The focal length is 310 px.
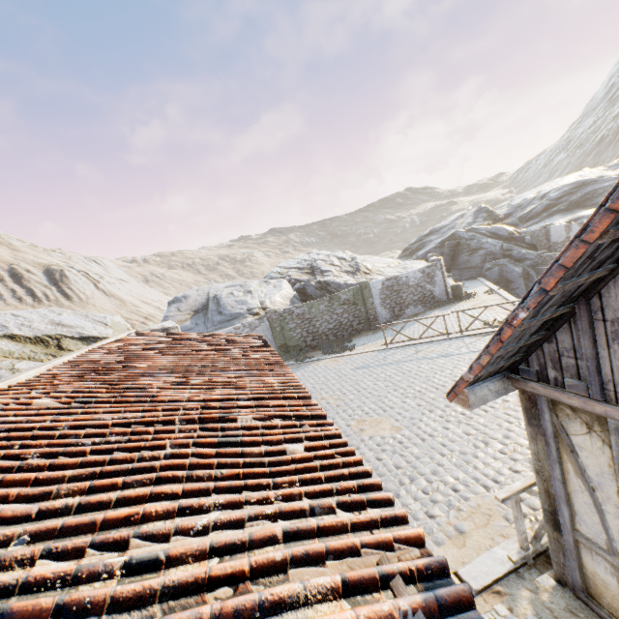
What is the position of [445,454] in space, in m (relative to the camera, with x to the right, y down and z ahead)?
(3.15, 3.35, 7.16)

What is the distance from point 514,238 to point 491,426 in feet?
86.1

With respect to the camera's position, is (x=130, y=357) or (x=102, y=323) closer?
(x=130, y=357)

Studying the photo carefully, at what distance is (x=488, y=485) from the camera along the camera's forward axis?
600 centimetres

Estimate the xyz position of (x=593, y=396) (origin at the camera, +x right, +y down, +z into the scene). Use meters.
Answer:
(2.53, 0.77, 2.76)

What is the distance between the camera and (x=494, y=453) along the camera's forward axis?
6773 millimetres

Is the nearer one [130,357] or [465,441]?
[130,357]

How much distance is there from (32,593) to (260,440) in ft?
6.07

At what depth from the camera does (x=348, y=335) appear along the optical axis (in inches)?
797

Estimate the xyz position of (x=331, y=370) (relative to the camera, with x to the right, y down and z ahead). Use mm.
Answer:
(1042, 2939, 14812)

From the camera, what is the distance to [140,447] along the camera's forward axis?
290cm

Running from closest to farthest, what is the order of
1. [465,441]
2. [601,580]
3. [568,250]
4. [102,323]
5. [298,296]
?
[568,250] → [601,580] → [465,441] → [102,323] → [298,296]

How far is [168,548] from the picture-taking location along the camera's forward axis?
1.76 metres

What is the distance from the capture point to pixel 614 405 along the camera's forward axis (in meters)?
2.62

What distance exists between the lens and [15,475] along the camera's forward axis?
2344 mm

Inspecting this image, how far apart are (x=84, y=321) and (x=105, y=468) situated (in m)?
16.8

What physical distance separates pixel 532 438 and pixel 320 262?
26.6 metres

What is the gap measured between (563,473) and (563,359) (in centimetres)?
169

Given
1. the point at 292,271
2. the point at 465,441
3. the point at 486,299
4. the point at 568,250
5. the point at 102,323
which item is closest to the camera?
the point at 568,250

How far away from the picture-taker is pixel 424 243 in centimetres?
3862

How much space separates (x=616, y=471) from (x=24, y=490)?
5.08m

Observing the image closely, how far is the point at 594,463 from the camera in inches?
128
